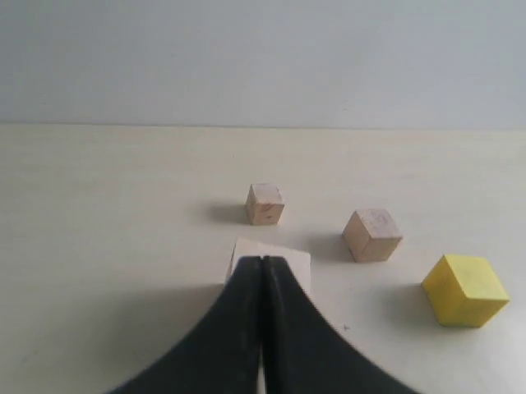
When the gripper slides sideways to push the yellow cube at pixel <466, 293>, which side of the gripper trails, right or left, from the camera's view?
left

Suppose a gust pushed the tiny wood cube at pixel <371, 234> rightward in the camera's view. Would that bring it nearer to the yellow cube at pixel <466, 293> side to side?
yes

